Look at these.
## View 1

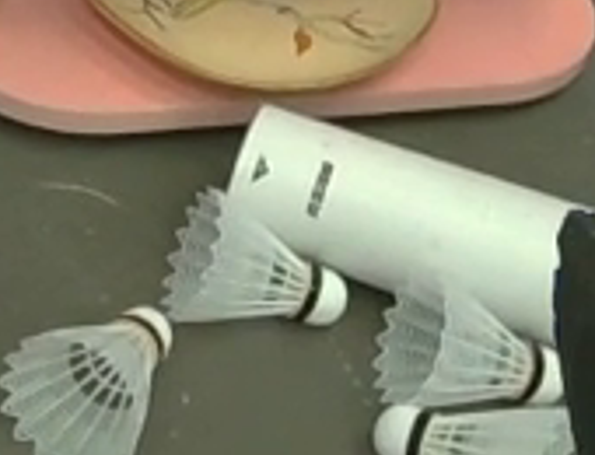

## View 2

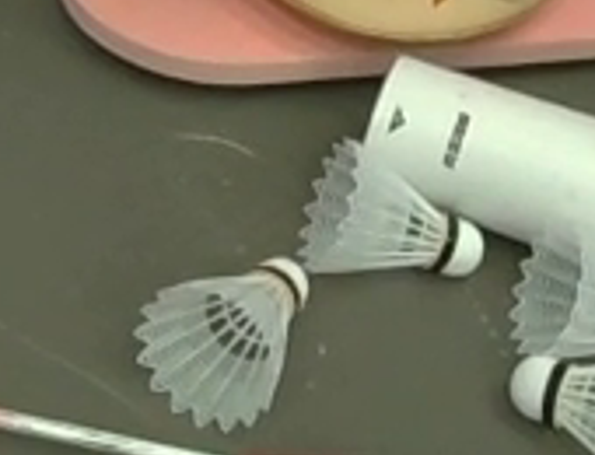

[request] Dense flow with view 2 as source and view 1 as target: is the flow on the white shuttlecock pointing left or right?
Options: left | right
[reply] left
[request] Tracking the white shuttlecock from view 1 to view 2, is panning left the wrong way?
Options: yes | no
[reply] yes
